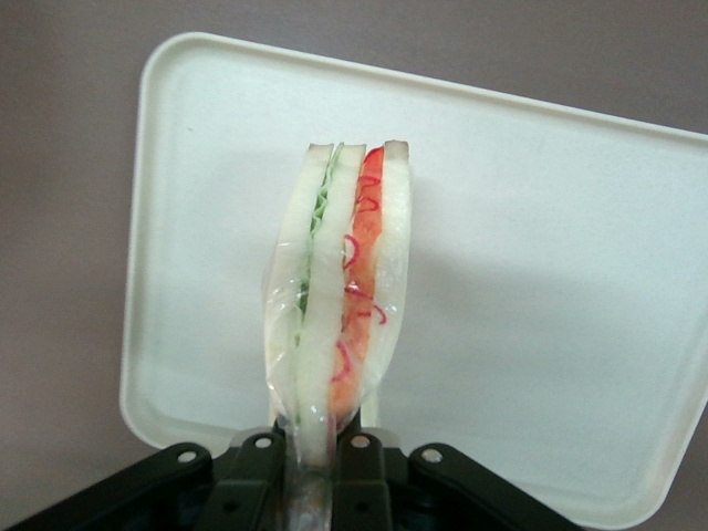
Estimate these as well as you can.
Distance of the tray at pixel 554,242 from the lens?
26.5cm
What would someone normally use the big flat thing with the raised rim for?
Carrying or serving items
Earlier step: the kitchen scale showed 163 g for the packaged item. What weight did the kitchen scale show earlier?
163 g
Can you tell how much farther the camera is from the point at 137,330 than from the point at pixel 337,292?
14.8cm
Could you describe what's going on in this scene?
A black gripper is at the bottom of the view, with a wrapped sandwich at its jaws. Behind it, a pale rectangular tray with rounded corners rests on a plain grey-brown surface.
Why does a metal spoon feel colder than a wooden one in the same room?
Metal conducts heat away from your hand faster than wood does.
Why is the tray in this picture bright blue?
The tray is actually white or off-white, not blue.
